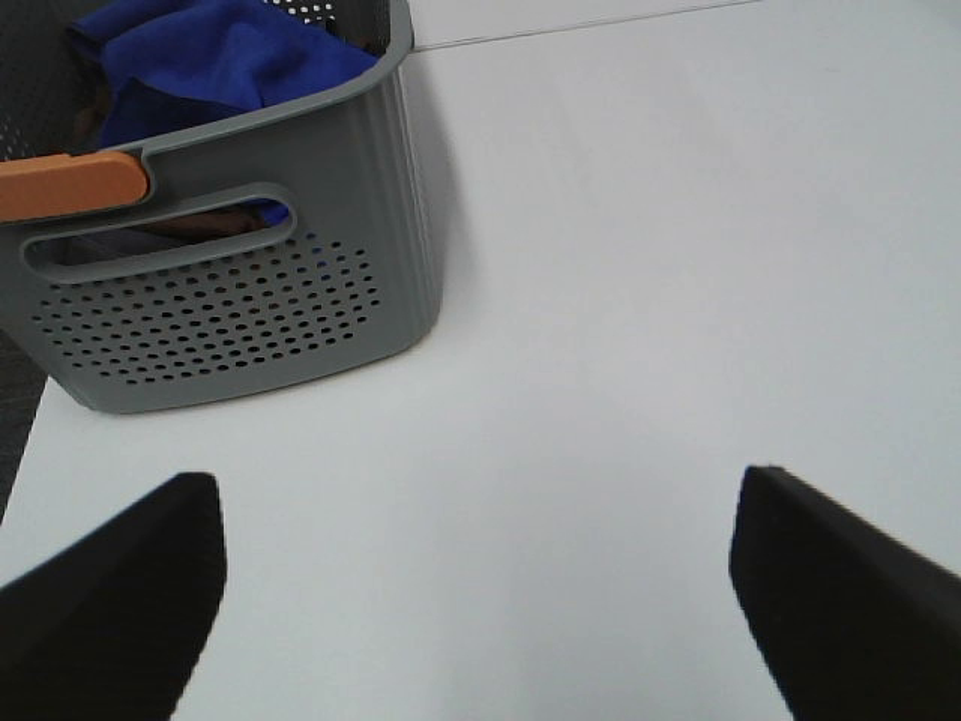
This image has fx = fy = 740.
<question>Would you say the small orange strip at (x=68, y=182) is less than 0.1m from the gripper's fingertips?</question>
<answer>No</answer>
